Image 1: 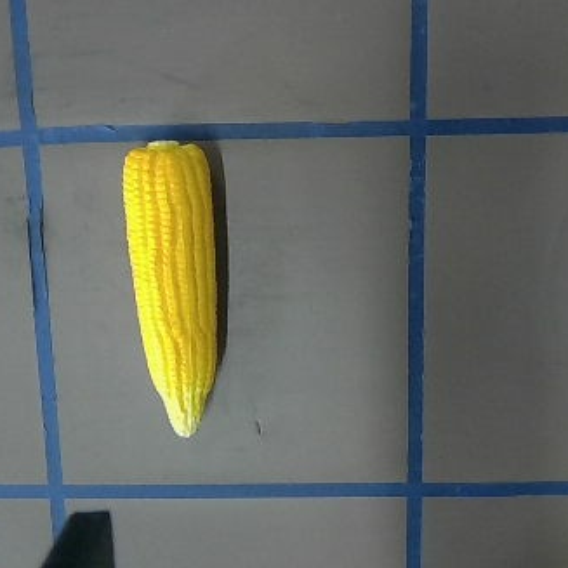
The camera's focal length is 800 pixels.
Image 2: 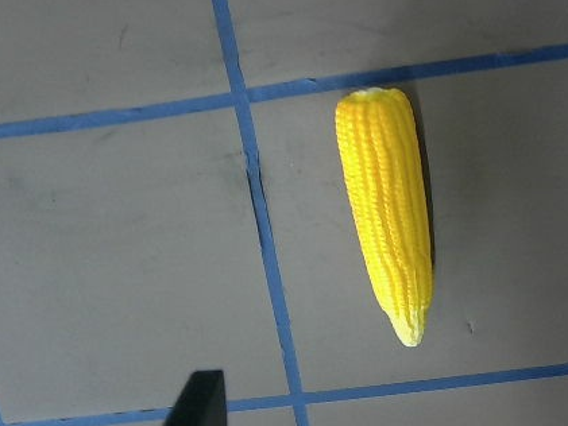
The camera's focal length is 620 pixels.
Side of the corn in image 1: left.
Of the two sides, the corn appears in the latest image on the right.
